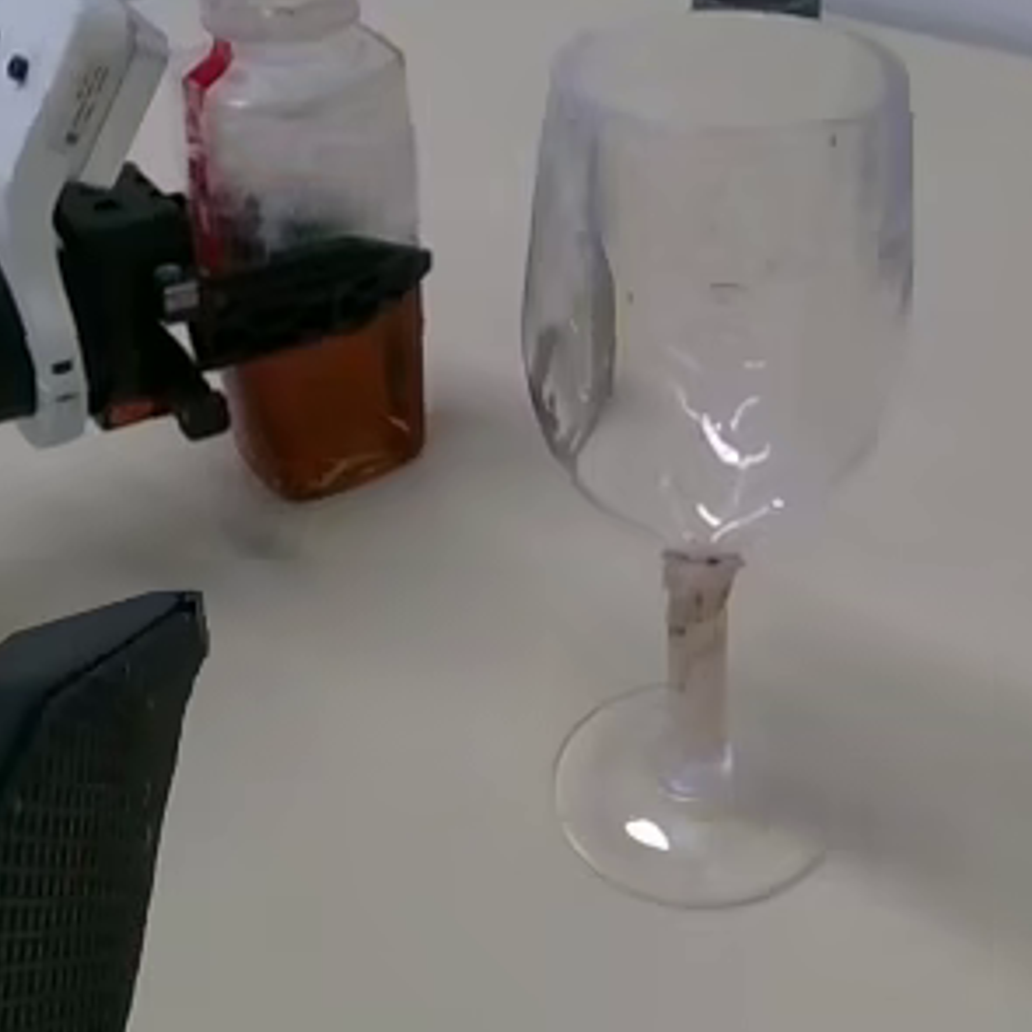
Q: I'm curious how wide the reddish-brown drink is.
A: around 58 mm
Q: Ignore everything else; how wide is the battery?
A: The camera can't see the battery from here.
